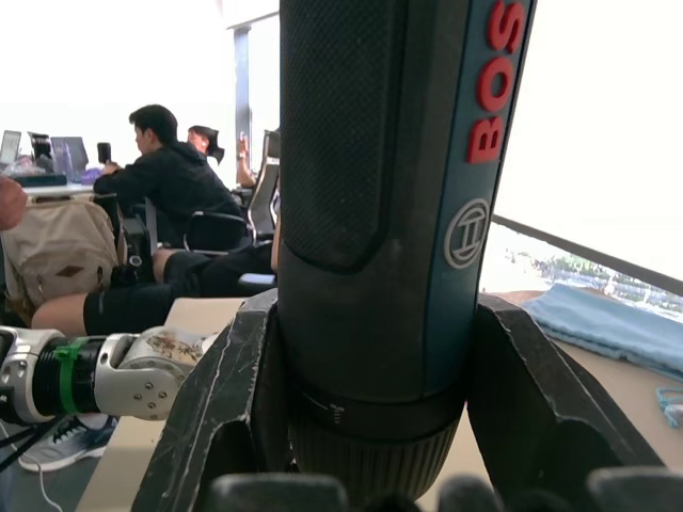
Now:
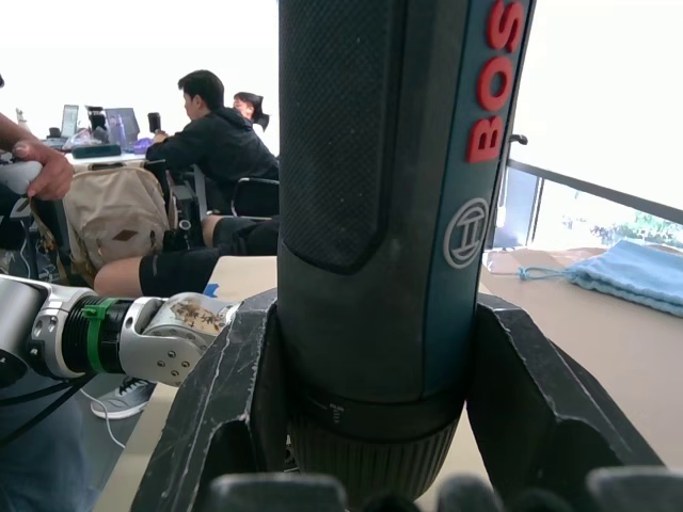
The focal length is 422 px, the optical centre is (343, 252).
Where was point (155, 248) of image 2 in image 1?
[102, 284]
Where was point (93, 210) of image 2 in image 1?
[35, 245]
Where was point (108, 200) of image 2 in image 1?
[52, 234]
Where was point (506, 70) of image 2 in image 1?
on the gripper
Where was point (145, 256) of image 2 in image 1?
[91, 293]
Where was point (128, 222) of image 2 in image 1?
[74, 257]
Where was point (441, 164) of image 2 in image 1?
on the gripper
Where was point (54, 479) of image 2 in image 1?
out of view
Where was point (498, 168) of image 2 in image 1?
on the gripper
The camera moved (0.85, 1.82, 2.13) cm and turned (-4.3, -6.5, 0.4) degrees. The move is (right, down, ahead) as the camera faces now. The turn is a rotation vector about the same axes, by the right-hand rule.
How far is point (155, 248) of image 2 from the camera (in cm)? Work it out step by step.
Same point in image 1: (102, 284)
Lens distortion: small
Corrected for the turn = (102, 284) rotated by (4.3, 6.5, -0.4) degrees = (163, 253)
Parallax in x = 163 - 155 = 8 px, too small to triangulate
Depth ≈ 127.5 cm
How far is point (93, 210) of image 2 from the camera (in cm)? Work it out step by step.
Same point in image 1: (35, 245)
Lens distortion: small
Corrected for the turn = (35, 245) rotated by (4.3, 6.5, -0.4) degrees = (102, 217)
Parallax in x = 102 - 93 = 9 px, too small to triangulate
Depth ≈ 115.0 cm
